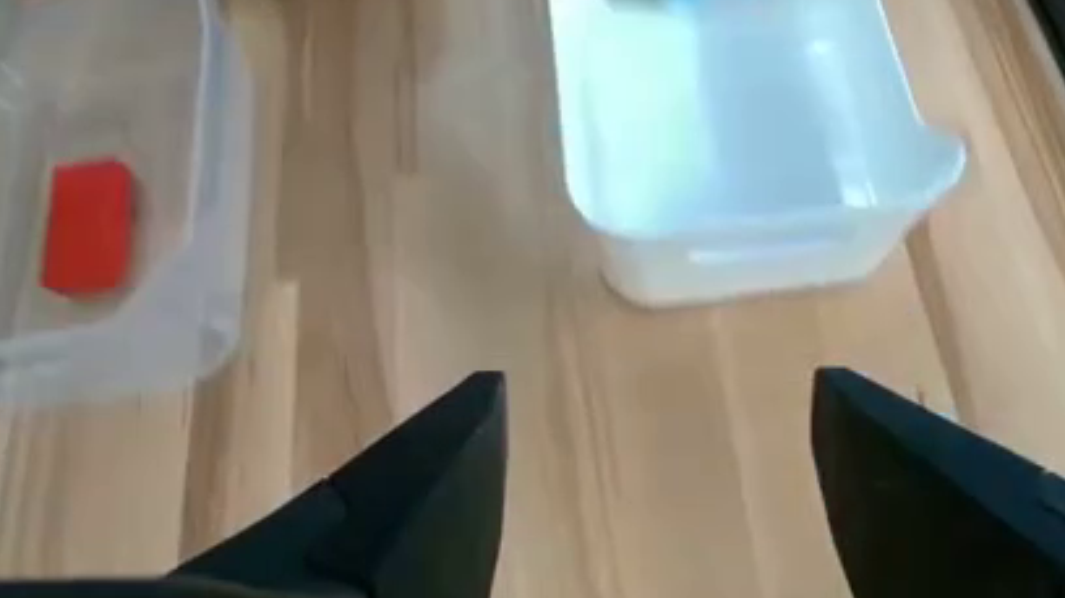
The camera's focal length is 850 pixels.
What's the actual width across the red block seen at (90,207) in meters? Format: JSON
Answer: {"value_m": 0.036}
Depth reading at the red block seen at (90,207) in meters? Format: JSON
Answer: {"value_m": 0.385}
